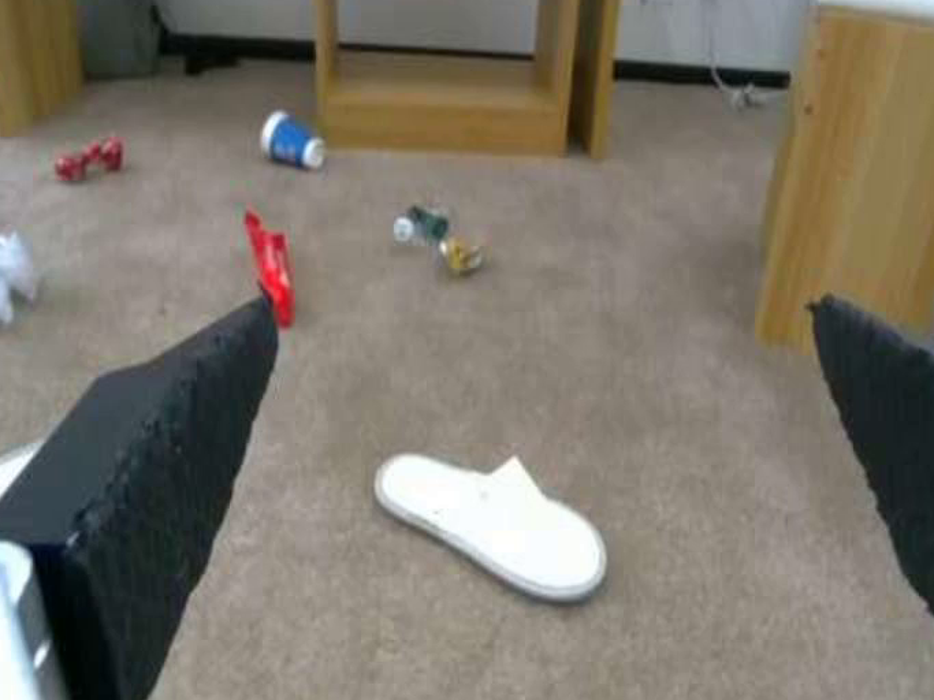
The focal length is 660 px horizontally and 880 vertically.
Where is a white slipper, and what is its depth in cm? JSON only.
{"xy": [494, 516], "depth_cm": 70.7}
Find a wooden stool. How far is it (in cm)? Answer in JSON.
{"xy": [904, 60], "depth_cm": 86.5}
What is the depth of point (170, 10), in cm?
194.3
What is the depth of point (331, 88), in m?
1.52
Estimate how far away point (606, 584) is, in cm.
68.7
